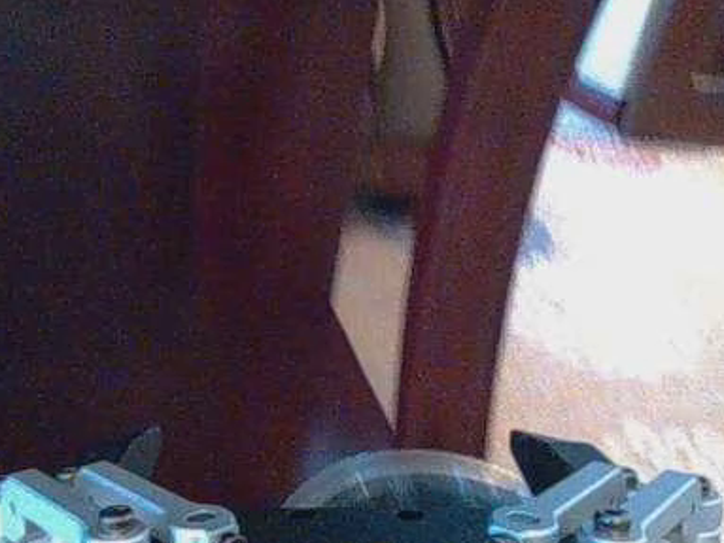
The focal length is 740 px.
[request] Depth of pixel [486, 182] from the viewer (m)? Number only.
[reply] 0.475
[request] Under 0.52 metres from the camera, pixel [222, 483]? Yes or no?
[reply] No.
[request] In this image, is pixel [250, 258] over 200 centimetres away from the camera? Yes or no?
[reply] No.
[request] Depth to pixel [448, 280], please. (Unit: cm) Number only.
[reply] 50.3
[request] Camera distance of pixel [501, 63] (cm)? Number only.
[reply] 43.1
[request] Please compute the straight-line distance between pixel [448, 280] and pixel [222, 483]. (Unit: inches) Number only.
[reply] 11.9
